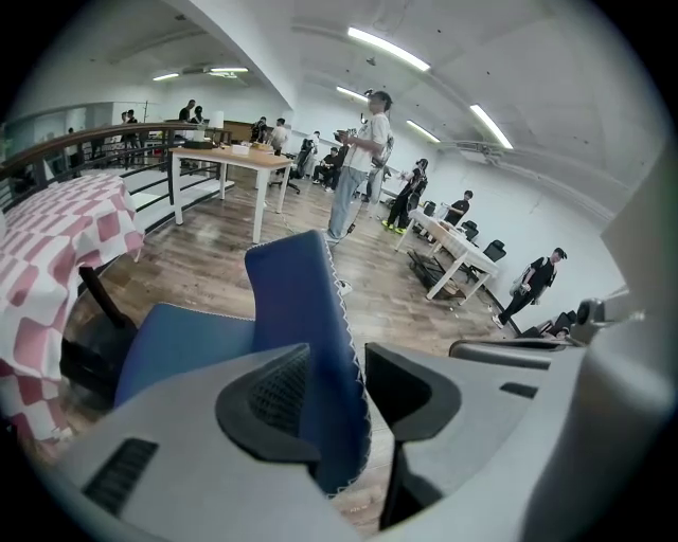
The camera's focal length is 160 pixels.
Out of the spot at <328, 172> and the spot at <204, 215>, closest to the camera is the spot at <204, 215>.
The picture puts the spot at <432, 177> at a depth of 5.41 metres.
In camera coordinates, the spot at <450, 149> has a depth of 4.54 metres.
